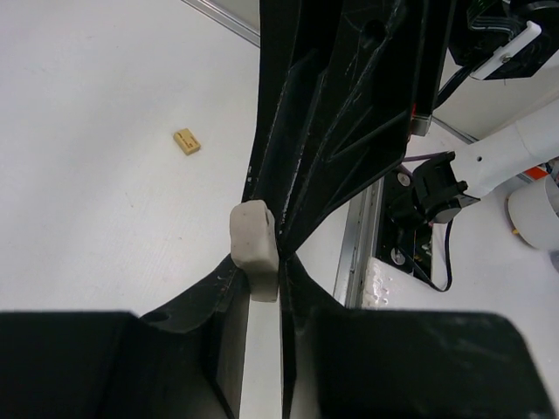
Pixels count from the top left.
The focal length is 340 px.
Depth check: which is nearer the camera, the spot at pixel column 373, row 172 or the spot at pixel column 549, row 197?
The spot at pixel column 373, row 172
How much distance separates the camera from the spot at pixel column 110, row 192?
Roughly 40 cm
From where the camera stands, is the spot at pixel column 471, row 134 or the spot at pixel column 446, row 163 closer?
The spot at pixel column 446, row 163
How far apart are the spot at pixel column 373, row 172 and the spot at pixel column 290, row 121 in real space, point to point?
Roughly 5 cm
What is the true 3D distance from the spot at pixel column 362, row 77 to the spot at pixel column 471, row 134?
Roughly 84 cm
